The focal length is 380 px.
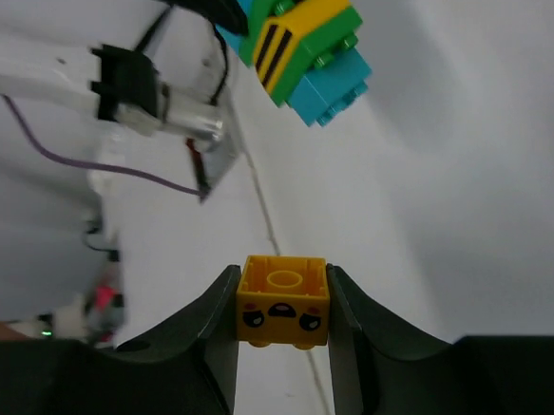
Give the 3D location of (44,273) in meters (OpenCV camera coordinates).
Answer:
(-0.898, 0.254, 1.458)

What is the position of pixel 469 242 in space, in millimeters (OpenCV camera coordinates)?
(132, 24, 249)

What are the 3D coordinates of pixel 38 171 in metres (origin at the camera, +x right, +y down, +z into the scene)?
(-0.675, -0.102, 1.079)

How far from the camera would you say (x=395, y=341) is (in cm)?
7.3

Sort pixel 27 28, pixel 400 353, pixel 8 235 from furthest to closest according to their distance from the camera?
pixel 8 235 > pixel 27 28 > pixel 400 353

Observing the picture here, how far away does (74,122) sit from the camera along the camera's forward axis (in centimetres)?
94.8

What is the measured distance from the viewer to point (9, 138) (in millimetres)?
965

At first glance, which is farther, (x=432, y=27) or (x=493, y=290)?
(x=432, y=27)

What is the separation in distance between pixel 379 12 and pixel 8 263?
1.508 metres

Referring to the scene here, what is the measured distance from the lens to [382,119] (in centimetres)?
31.8

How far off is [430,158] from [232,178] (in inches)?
11.00

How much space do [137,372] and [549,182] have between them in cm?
25.0

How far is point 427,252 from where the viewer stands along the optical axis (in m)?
0.274

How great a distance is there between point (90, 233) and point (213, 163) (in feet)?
3.238

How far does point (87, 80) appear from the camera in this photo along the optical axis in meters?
0.421

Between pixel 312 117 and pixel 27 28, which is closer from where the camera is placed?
pixel 312 117

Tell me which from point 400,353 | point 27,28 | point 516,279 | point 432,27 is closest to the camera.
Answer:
point 400,353

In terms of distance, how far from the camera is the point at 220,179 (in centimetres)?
52.0

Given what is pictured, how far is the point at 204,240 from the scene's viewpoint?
1.780 ft

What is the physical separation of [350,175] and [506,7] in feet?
0.545

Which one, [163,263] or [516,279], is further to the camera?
[163,263]

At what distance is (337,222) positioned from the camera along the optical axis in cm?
34.8

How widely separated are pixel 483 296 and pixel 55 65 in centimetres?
46.1
